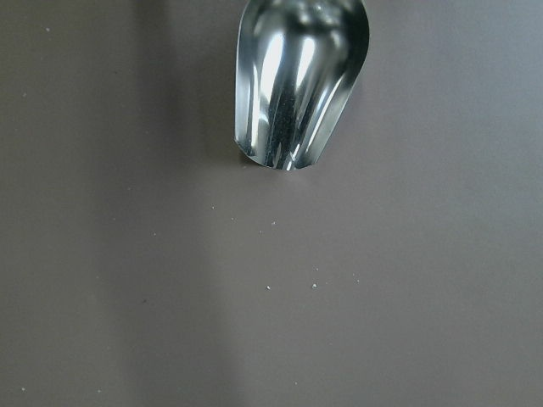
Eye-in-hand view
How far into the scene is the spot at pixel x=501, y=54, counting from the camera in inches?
13.0 inches.
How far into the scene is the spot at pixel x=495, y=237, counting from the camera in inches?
13.3 inches.
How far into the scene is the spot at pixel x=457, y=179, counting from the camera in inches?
13.2 inches.
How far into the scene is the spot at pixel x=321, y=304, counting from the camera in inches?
13.3 inches.
